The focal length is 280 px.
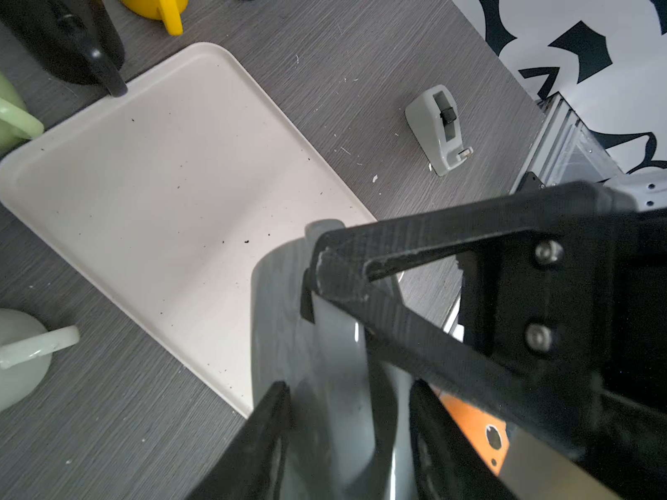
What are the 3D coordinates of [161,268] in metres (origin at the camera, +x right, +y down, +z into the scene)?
(-0.185, 0.018, 0.315)

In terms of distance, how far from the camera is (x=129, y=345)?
30.2 cm

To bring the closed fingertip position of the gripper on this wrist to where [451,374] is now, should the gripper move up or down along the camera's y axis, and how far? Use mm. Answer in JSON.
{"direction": "up", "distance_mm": 17}

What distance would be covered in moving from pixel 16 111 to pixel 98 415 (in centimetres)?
25.7

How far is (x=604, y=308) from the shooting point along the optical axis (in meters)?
0.07

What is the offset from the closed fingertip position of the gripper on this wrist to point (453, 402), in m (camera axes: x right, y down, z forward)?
(0.135, 0.118, 0.228)

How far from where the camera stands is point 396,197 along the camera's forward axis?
41.7 cm

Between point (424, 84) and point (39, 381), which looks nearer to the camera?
point (39, 381)

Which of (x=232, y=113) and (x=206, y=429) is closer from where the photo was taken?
(x=206, y=429)

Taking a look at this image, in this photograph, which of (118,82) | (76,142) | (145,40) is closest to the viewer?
(118,82)

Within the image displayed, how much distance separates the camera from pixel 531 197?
0.07m

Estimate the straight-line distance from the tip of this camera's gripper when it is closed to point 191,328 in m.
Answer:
0.28

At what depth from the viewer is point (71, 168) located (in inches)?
11.73

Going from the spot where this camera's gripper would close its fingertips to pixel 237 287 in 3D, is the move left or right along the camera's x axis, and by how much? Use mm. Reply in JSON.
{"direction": "left", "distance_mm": 116}

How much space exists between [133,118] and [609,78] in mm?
782

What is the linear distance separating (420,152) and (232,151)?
28.1 cm

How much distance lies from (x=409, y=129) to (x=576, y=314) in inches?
16.60

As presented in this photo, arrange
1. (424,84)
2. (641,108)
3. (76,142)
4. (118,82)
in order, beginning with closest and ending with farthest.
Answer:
(118,82) → (76,142) → (424,84) → (641,108)

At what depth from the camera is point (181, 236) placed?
0.32 meters

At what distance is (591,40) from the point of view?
0.47 m

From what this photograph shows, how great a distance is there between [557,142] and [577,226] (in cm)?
64.8

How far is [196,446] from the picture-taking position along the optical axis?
31.2 cm

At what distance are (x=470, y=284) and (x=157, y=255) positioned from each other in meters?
0.32

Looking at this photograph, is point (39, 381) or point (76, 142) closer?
point (39, 381)

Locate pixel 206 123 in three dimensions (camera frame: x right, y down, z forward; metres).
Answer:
(-0.152, -0.144, 0.342)

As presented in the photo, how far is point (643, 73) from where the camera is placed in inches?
17.96

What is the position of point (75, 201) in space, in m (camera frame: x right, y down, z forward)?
(-0.261, -0.047, 0.297)
